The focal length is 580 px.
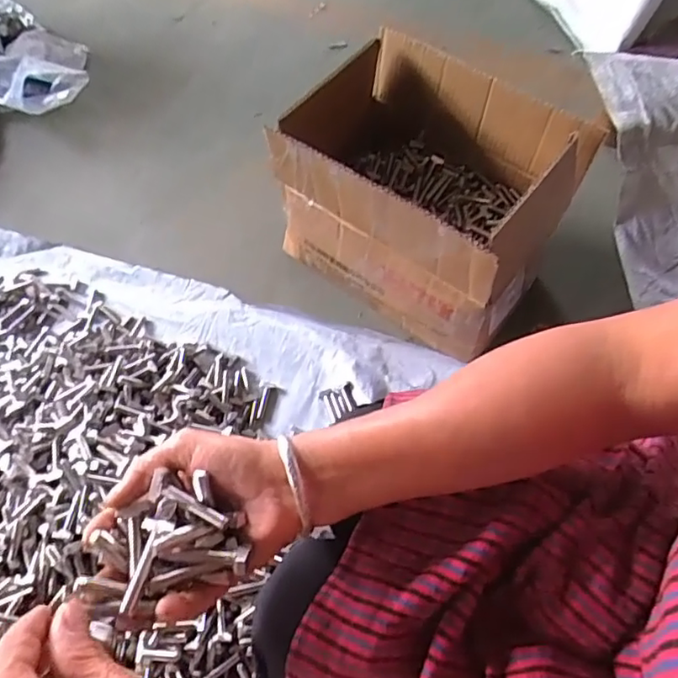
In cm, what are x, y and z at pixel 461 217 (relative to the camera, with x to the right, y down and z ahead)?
(17.1, -17.0, 81.3)

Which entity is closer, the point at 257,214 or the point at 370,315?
the point at 370,315

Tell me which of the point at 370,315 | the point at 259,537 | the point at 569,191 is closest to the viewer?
the point at 259,537

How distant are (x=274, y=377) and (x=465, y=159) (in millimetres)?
424

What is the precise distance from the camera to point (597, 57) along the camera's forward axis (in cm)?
95.7

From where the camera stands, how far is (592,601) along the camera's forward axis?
14.37 inches

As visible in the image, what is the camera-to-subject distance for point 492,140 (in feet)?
2.621

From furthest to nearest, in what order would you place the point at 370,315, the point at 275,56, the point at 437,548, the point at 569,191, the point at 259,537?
the point at 275,56, the point at 370,315, the point at 569,191, the point at 437,548, the point at 259,537

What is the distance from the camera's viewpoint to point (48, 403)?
771 millimetres

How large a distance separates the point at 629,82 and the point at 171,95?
2.784 ft

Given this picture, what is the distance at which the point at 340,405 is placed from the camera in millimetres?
816

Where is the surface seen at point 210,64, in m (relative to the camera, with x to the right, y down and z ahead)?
(-0.254, -0.544, 1.150)

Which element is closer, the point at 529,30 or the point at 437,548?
the point at 437,548

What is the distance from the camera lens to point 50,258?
0.958 meters

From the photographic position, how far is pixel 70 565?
0.656 metres

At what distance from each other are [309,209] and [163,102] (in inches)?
23.20

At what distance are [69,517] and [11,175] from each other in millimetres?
707

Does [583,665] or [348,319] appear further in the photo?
[348,319]

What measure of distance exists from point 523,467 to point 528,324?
0.574 m

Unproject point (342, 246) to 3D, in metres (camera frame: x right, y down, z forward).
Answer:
(0.005, -0.128, 0.806)

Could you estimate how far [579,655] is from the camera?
368 mm

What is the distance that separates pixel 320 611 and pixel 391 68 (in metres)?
0.707

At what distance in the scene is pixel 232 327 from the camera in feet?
2.894
